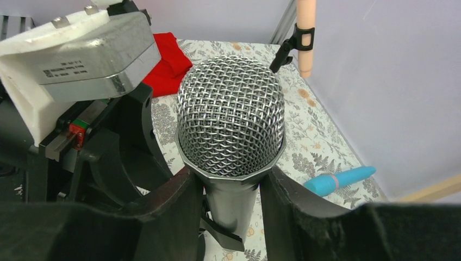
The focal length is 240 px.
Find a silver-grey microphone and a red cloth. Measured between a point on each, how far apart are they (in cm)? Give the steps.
Silver-grey microphone: pixel (231, 101), depth ≈ 8.3 cm
Red cloth: pixel (163, 78), depth ≈ 55.1 cm
Difference in the image plane ≈ 19.9 cm
Depth difference = 55.1 − 8.3 = 46.8 cm
Distance = √(difference in the image plane² + depth difference²) = √(19.9² + 46.8²) = 50.9 cm
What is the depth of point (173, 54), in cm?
59.3
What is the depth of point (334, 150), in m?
0.625
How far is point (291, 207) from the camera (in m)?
0.071
